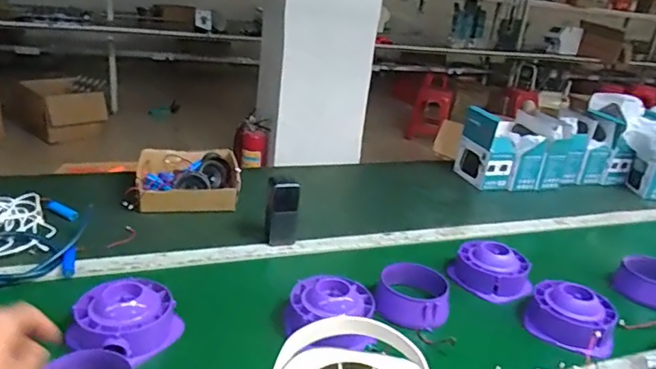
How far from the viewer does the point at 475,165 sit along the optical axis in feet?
4.612

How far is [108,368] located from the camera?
0.644m

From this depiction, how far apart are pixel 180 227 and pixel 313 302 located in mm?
409

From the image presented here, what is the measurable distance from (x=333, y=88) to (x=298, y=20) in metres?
0.357

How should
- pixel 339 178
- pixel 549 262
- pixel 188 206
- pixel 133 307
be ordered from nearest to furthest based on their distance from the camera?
pixel 133 307
pixel 188 206
pixel 339 178
pixel 549 262

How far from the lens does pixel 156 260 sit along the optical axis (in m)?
0.915

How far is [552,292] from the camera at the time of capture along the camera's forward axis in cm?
87.9

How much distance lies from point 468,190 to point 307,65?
131.6cm

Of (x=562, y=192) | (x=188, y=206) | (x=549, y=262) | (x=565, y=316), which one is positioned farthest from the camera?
(x=549, y=262)

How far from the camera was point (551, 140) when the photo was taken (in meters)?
1.380

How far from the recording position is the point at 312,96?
2.555m

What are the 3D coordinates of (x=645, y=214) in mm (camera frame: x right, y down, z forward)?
(893, 84, 1450)

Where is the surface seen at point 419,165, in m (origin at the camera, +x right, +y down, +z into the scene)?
(0.265, -0.056, 1.488)

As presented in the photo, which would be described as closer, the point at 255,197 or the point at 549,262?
the point at 255,197

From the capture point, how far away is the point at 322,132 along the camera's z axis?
2594mm

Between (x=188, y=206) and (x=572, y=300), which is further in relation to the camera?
(x=188, y=206)

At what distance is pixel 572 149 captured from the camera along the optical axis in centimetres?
143.6

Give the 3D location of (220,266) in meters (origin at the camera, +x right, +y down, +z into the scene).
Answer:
(-0.191, 0.146, 0.917)

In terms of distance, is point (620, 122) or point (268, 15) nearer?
point (620, 122)

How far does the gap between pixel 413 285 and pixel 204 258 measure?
1.237 ft

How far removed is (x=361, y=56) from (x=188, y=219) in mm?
1662

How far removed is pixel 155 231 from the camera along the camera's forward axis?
1044 millimetres

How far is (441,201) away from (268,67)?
169.4 centimetres
